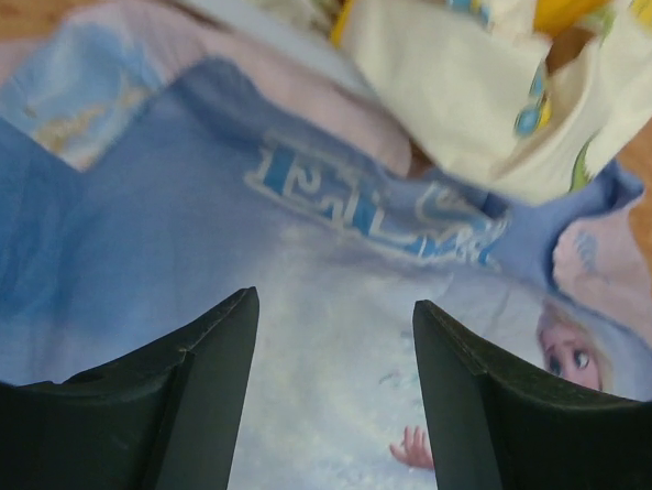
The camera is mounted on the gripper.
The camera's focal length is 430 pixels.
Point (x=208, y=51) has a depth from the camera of 25 cm.
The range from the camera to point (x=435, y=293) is 26 cm.
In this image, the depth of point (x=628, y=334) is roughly 36 cm.
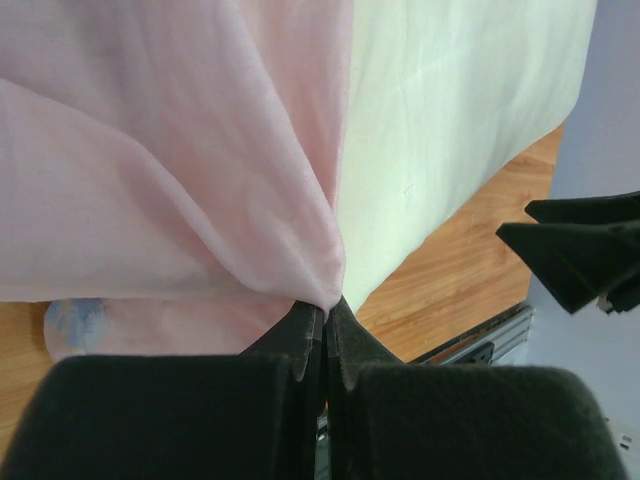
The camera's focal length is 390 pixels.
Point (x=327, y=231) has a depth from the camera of 15 cm.
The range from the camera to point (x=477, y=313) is 61 cm.
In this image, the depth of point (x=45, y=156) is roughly 16 cm.
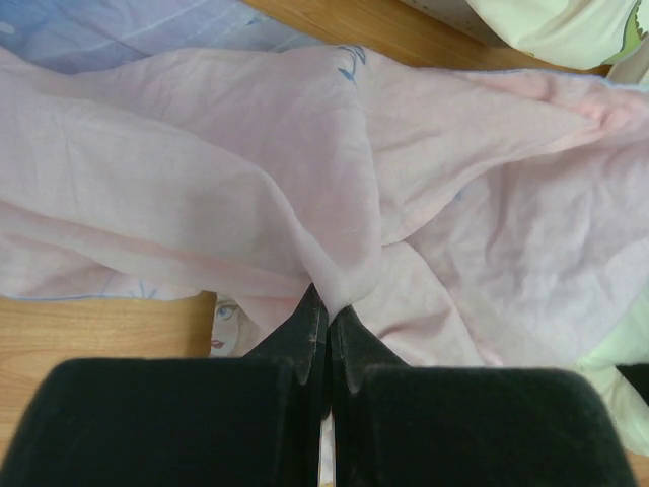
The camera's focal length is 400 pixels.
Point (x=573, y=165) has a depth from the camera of 28 cm.
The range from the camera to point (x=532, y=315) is 29 cm.
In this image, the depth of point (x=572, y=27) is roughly 21 cm.
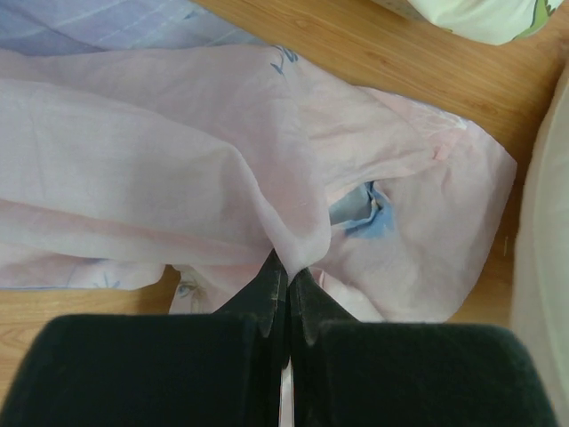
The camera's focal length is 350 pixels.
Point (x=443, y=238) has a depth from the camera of 35 cm.
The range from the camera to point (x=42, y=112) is 17 cm.
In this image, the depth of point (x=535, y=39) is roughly 40 cm.
